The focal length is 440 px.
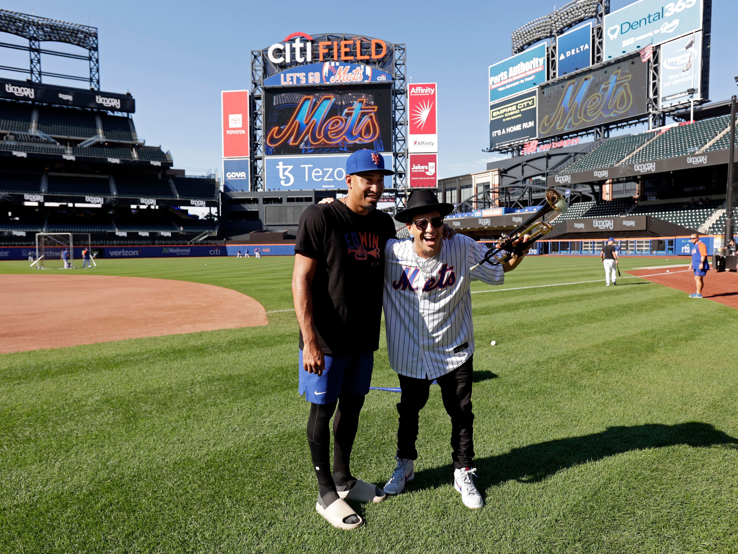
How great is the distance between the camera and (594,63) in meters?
49.1

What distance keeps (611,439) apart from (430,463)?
5.36 ft

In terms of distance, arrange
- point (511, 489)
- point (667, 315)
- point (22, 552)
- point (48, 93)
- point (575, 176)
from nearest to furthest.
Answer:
point (22, 552) → point (511, 489) → point (667, 315) → point (575, 176) → point (48, 93)

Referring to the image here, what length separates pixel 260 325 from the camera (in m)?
8.73

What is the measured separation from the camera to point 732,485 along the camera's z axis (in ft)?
9.74

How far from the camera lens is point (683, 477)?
310 centimetres

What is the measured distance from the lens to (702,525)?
2.58m

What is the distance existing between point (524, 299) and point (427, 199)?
9594 mm

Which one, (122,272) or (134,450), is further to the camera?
(122,272)

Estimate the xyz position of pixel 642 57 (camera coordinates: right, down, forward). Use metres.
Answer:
(27.02, -21.60, 42.98)

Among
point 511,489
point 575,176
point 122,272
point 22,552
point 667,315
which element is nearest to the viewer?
point 22,552

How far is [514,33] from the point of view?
57907mm

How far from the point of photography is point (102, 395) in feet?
15.6

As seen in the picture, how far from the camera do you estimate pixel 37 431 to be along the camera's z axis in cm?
383

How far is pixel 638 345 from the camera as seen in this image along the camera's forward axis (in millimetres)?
6850

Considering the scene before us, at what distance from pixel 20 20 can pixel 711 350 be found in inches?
2722

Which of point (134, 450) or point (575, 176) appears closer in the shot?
point (134, 450)

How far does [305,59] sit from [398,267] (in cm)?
6198

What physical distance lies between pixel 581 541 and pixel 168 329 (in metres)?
7.84

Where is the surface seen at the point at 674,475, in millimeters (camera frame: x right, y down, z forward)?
(2193, 1428, 3130)

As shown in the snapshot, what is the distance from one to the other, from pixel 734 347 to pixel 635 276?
1229 cm

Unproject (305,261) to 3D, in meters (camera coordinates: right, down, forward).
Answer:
(-0.38, -0.10, 2.60)

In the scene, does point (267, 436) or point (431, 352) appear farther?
point (267, 436)
